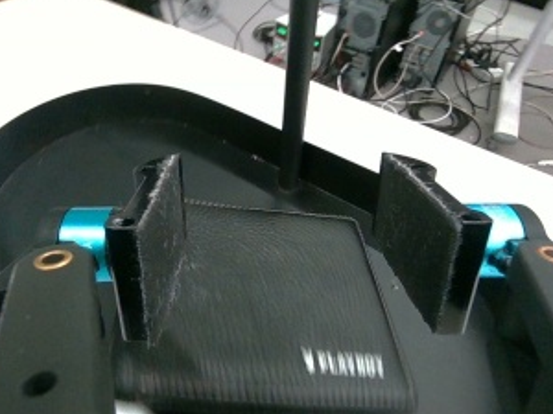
[request] Could you tell me how far apart the black oval tray @ (41, 133) and the flat black wallet @ (273, 319) really are?
[reply] The distance from the black oval tray @ (41, 133) to the flat black wallet @ (273, 319) is 18.8 centimeters.
[request] Tell me how far into the scene the black oval tray @ (41, 133) sits, measured from the camera.
[reply] The black oval tray @ (41, 133) appears at a camera distance of 24.1 centimeters.
[request] does the flat black wallet @ (273, 319) exceed 9.1 centimeters in distance from the camera
[reply] Yes
